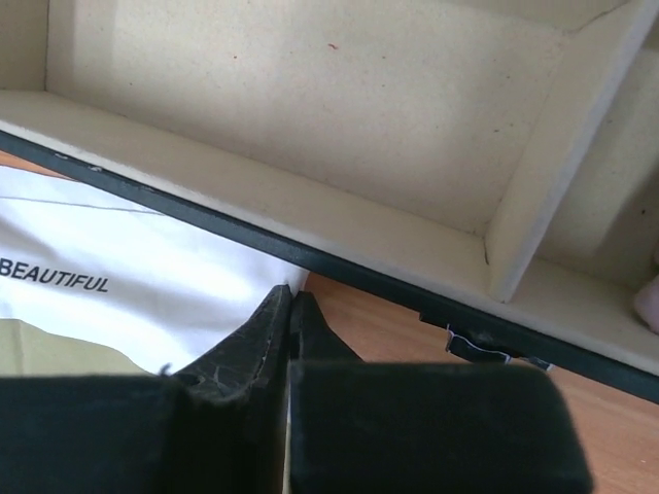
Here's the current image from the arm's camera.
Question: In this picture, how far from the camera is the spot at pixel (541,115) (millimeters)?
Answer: 109 millimeters

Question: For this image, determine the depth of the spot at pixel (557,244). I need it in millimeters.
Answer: 122 millimeters

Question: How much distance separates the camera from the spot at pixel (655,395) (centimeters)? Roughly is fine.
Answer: 8 centimeters

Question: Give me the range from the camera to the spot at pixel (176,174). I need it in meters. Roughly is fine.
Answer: 0.11 meters

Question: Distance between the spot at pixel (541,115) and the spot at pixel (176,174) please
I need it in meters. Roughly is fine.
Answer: 0.09 meters

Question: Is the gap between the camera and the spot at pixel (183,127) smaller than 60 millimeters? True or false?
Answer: false

